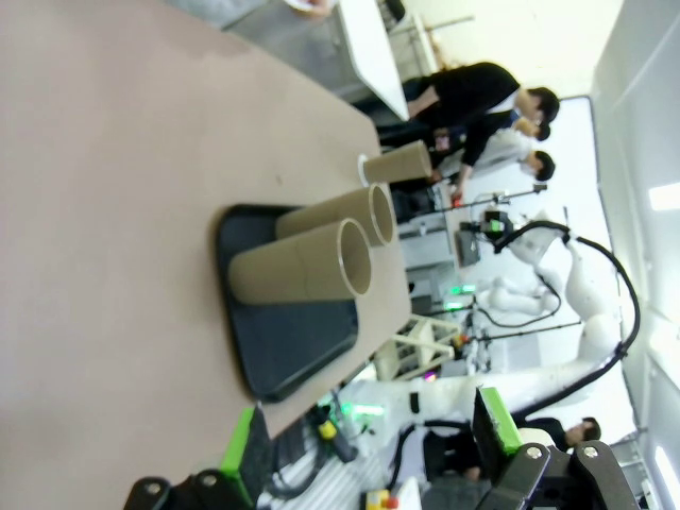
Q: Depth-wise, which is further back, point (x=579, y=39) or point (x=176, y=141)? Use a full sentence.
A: Seen from the camera, of point (x=579, y=39) and point (x=176, y=141) the further one is point (x=579, y=39).
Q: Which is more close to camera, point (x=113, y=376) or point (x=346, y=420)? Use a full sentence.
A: When point (x=113, y=376) and point (x=346, y=420) are compared by distance to the camera, the closer is point (x=113, y=376).
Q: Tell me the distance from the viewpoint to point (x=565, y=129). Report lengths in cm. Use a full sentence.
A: Point (x=565, y=129) sits 314.8 centimetres from the camera.
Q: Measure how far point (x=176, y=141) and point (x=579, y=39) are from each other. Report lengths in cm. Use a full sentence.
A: Between point (x=176, y=141) and point (x=579, y=39), the distance is 413.6 centimetres.
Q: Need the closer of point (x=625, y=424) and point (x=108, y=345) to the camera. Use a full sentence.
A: Of the two, point (x=625, y=424) and point (x=108, y=345), the one nearest the camera is point (x=108, y=345).
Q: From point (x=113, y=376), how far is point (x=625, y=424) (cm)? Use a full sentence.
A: Point (x=113, y=376) and point (x=625, y=424) sit about 476.5 centimetres from each other.
